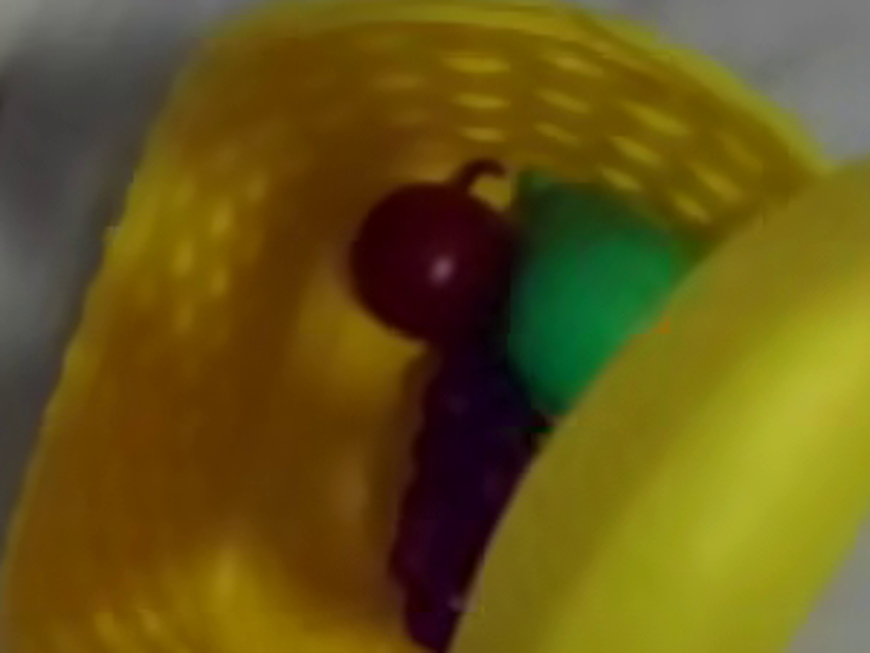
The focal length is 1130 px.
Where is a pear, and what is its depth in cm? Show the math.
Position in the image: (593, 294)
Opposite edges: (522, 376), (621, 202)
Size in pixels = √((621 − 522)² + (376 − 202)²) = 200 px
Real size ≈ 5.7 cm
Distance = focal length × real size / size in pixels = 1130 × 5.7 / 200 = 32.2 cm
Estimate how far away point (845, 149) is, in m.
0.384
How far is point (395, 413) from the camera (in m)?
0.343
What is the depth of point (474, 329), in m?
0.328
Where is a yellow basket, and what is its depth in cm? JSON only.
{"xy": [149, 570], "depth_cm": 30.8}
